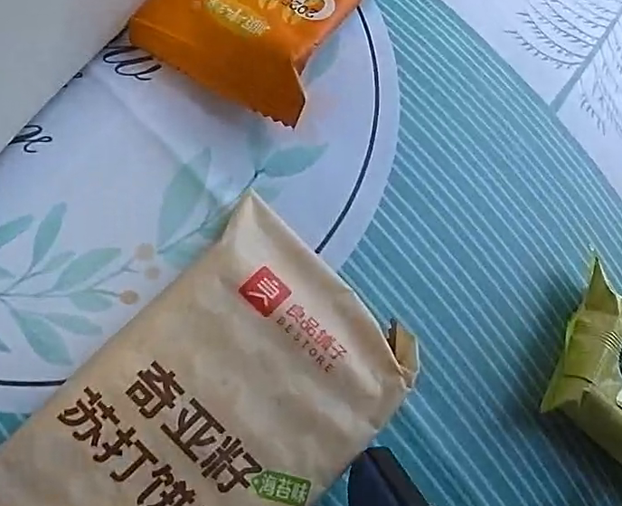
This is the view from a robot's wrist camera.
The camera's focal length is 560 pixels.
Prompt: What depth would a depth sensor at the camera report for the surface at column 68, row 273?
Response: approx. 4.9 inches

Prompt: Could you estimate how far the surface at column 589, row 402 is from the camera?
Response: approx. 5.3 inches

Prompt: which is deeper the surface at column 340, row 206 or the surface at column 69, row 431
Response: the surface at column 340, row 206

